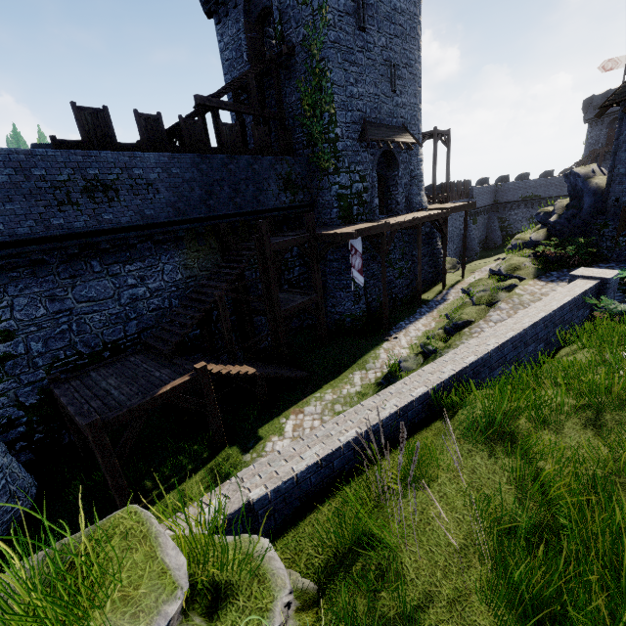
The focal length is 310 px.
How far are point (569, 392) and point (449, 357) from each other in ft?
6.18

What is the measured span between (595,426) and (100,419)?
9.76m

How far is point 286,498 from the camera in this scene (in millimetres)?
3848

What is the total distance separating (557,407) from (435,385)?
1.61m

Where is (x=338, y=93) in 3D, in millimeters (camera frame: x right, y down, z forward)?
(1379, -11685, 16656)

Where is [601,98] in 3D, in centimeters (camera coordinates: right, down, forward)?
(4012, -2990, 4359)

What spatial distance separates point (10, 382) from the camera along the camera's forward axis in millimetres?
10336

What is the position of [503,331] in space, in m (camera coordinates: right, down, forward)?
(4.16, 0.40, 6.84)

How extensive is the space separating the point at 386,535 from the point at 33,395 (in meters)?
13.0

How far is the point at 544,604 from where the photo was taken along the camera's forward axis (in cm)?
233

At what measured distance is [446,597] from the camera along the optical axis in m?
2.50

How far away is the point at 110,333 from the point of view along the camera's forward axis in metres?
12.4

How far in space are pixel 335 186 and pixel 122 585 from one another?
729 inches

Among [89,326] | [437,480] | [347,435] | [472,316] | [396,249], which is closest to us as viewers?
[437,480]

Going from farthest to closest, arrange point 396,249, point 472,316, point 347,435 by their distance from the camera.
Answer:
point 396,249 > point 472,316 > point 347,435

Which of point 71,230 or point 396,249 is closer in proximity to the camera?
point 71,230

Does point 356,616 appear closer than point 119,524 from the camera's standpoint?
Yes

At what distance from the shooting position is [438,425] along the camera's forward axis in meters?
4.92

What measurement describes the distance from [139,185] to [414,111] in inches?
755

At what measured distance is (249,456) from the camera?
10.1 metres

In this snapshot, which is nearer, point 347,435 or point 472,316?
point 347,435

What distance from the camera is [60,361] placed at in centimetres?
1127

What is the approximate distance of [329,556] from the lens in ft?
11.0
